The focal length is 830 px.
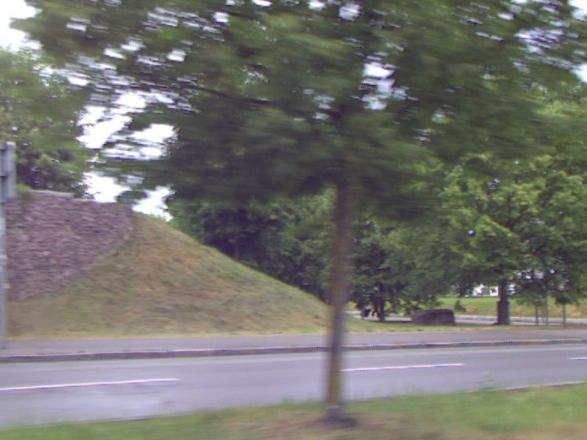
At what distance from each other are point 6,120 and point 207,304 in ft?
38.8

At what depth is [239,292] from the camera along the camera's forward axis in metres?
23.6

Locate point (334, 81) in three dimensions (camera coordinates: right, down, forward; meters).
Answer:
(0.24, -0.84, 5.43)

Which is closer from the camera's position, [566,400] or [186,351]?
[566,400]

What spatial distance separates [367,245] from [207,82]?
29.7 meters

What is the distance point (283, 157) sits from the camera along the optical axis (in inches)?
239

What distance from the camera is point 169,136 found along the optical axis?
21.0 feet

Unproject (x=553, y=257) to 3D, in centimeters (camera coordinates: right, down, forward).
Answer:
(845, 125, 2933)

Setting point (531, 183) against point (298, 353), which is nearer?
point (298, 353)

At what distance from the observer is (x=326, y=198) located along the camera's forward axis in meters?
7.50

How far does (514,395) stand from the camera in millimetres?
9818

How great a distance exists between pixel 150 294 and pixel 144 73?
1561 centimetres

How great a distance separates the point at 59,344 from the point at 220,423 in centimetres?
827

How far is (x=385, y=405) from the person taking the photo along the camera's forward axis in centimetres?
850

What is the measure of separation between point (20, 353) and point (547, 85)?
1011 centimetres

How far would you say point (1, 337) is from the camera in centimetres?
1480

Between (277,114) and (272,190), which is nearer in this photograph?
(277,114)

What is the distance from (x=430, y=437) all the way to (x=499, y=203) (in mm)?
21566

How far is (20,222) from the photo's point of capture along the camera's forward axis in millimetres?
20465

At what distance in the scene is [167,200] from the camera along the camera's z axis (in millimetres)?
7435

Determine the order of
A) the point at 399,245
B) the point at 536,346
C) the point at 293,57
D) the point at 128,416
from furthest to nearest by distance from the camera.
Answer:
the point at 399,245 > the point at 536,346 > the point at 128,416 > the point at 293,57

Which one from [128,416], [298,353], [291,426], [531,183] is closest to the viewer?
[291,426]

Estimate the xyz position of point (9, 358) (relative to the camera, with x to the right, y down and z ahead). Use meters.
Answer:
(-4.72, 2.20, 13.18)
